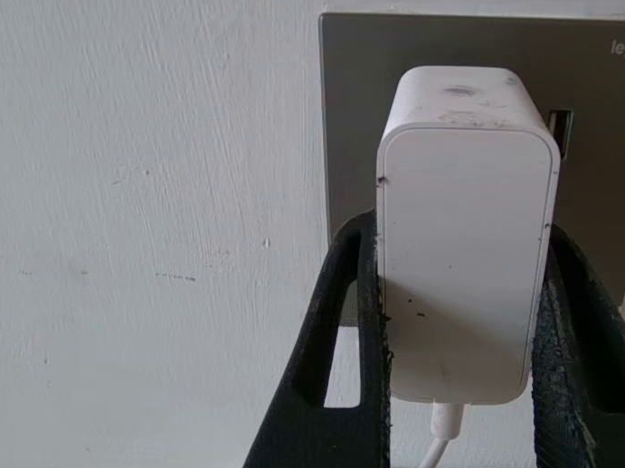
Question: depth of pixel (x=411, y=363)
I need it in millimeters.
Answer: Looks like 114 mm.

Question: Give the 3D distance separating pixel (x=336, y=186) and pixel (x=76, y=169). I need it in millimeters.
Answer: About 79 mm.

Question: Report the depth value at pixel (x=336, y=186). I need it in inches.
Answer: The depth is 6.5 in.

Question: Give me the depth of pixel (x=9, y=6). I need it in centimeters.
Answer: Around 17.0 cm.

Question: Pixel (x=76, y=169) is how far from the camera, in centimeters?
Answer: It's roughly 18.7 cm from the lens.

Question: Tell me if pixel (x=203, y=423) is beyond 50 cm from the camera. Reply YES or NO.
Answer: NO

